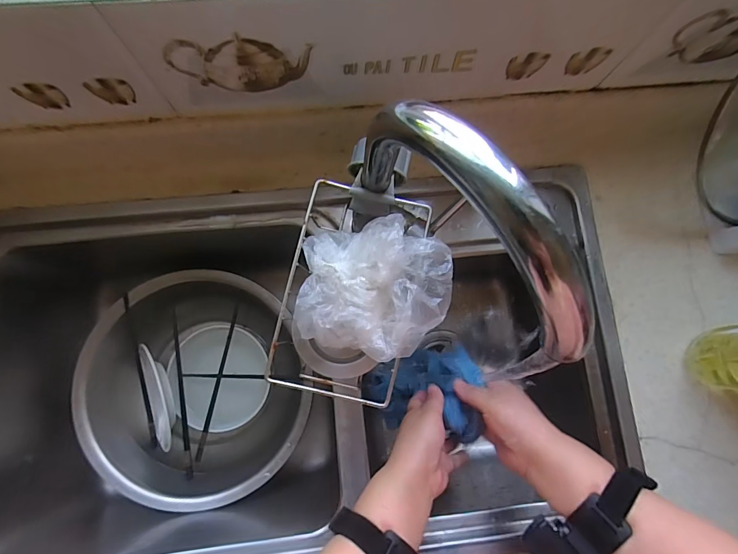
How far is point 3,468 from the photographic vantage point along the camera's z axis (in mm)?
458

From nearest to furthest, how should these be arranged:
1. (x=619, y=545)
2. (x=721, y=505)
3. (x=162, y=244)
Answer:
(x=619, y=545), (x=721, y=505), (x=162, y=244)

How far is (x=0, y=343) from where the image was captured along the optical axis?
471 mm

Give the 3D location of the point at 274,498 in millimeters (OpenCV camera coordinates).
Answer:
(-135, 316, 568)

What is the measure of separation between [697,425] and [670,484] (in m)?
0.08

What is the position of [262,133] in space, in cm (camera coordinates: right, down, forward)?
(-11.6, -15.7, 43.6)

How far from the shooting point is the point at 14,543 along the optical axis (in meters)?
0.45

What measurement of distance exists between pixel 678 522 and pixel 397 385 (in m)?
0.34

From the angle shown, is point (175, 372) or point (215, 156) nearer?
point (215, 156)

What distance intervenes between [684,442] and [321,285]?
0.47 m

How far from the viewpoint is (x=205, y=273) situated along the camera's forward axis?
0.58m

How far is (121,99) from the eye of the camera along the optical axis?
14.54 inches

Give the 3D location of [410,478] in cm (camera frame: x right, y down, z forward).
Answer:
(3.6, 17.6, 34.8)

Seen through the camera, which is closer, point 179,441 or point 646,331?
point 646,331

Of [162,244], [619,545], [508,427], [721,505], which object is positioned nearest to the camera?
[619,545]

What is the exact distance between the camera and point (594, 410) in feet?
1.54

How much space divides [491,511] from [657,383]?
0.796 ft

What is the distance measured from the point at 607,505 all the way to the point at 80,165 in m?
0.61

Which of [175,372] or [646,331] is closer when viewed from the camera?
[646,331]

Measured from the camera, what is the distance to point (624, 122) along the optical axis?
0.48 meters

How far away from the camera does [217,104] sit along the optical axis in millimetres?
391

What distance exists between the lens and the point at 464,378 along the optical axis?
0.44 meters

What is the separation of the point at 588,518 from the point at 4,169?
0.68m
